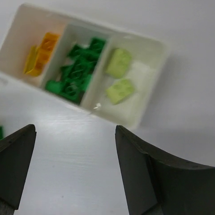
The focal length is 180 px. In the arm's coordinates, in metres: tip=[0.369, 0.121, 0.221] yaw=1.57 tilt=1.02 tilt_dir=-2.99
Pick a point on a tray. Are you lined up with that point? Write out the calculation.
Tray: at (113, 114)
Going straight down, the gripper lands at: (103, 129)
Gap right in the image: about 0.020 m
Gap up in the image: about 0.029 m
Image right, in the arm's axes = (cos(yaw), sin(yaw)) = (cos(1.57), sin(1.57)) = (0.001, 1.000)
Image up, in the arm's axes = (-sin(yaw), cos(yaw)) = (-1.000, 0.001)
Move = gap right * image right + gap up * image up = 0.020 * (0.001, 1.000) + 0.029 * (-1.000, 0.001) = (-0.029, 0.020) m
New position = tip + move = (0.369, 0.121) + (-0.029, 0.020) = (0.340, 0.141) m
Length of the move = sqrt((-0.029)^2 + 0.020^2) = 0.035 m
Lined up (within 0.02 m)? 0.035 >= 0.02, so no
